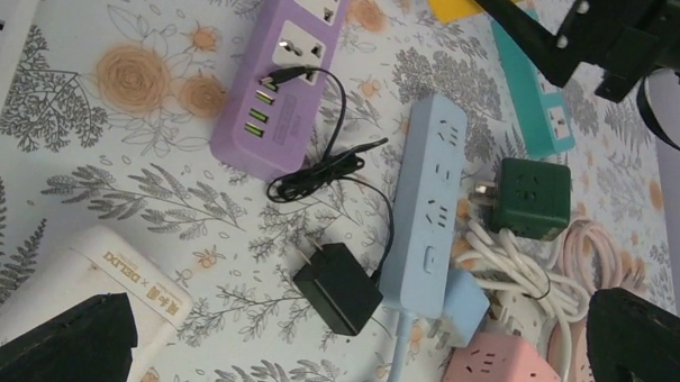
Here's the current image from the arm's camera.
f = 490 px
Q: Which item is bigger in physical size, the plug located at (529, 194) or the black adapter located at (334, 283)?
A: The plug
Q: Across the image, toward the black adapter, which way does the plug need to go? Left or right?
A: Left
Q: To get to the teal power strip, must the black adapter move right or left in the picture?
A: Right
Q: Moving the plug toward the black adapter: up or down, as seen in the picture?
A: Down
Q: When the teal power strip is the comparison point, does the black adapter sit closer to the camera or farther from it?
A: Closer
